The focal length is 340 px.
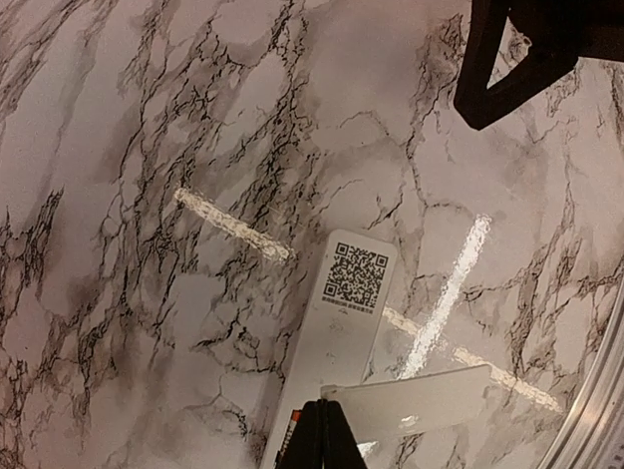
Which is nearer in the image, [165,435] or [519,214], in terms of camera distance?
[165,435]

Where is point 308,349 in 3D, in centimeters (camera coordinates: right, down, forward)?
(-0.2, 5.4, 15.2)

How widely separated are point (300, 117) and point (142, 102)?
10.2 centimetres

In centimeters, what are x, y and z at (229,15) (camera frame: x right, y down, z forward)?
(-5.7, -15.0, 19.3)

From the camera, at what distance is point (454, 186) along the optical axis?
0.607ft

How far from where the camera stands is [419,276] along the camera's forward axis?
0.18m

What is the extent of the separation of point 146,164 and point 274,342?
0.414 feet

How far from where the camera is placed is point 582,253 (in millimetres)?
184

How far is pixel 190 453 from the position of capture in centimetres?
16.2

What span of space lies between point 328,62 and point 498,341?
20.1 centimetres

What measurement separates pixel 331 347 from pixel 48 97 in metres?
0.26

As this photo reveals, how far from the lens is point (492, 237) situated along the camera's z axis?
183 millimetres

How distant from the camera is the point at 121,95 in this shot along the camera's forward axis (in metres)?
0.18

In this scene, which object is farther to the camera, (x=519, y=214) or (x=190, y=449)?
(x=519, y=214)

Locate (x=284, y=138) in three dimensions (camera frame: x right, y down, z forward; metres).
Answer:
(-0.016, -0.054, 0.184)

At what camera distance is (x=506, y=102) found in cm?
10.5

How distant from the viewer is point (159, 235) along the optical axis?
176mm

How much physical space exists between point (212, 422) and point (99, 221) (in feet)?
0.44

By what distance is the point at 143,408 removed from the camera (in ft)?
0.54

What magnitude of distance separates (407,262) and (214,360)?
0.388ft
